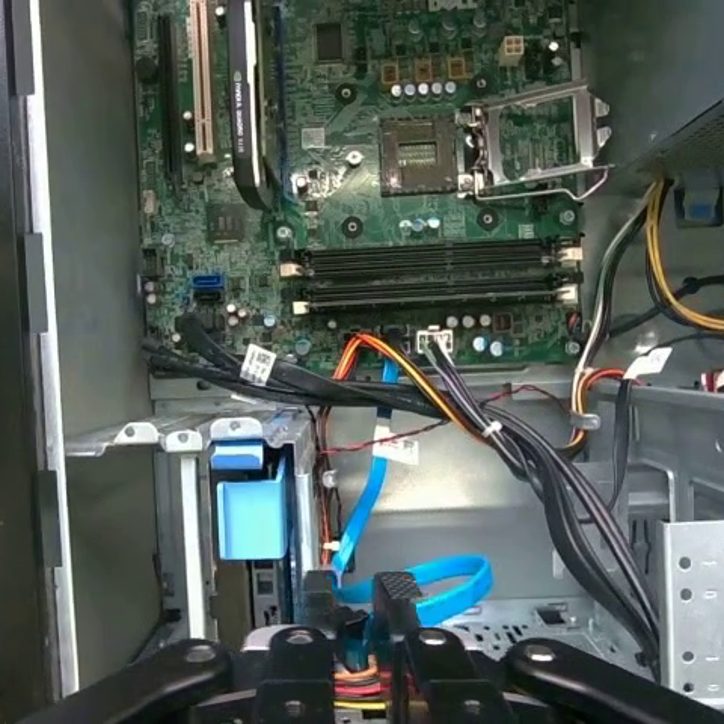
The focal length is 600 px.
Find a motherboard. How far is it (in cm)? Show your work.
Location: (347, 174)
Endpoints: (141, 185), (576, 185)
Span in pixels = 576 - 141 = 435 px
Real span ≈ 23.9 cm
Depth = focal length * real span / span in pixels = 600 * 23.9 / 435 = 33.0 cm
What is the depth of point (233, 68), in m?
0.269
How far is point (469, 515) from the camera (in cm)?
35.2
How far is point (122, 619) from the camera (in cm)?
28.6
